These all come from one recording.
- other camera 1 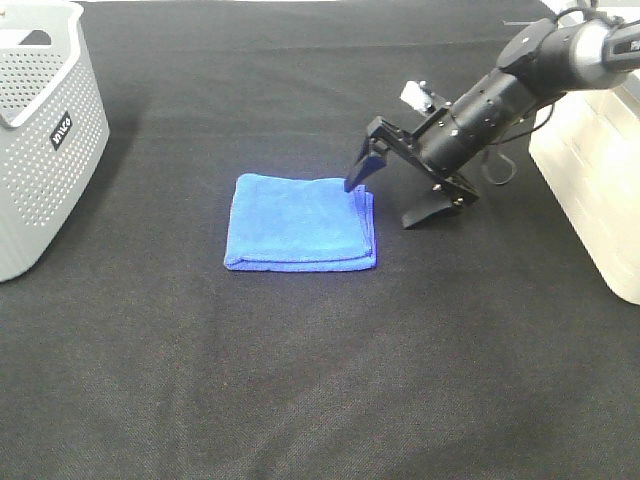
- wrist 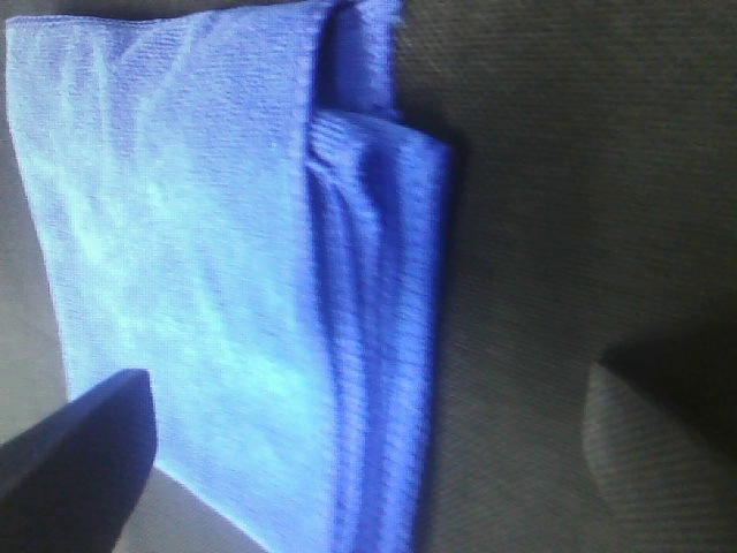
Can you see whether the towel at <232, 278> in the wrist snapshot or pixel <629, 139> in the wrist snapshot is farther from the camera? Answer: the towel at <232, 278> in the wrist snapshot
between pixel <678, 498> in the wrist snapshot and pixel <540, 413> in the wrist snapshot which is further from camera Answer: pixel <540, 413> in the wrist snapshot
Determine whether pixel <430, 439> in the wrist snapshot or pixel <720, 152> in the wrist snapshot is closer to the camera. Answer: pixel <720, 152> in the wrist snapshot
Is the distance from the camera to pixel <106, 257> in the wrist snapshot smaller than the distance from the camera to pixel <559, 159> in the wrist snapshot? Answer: no
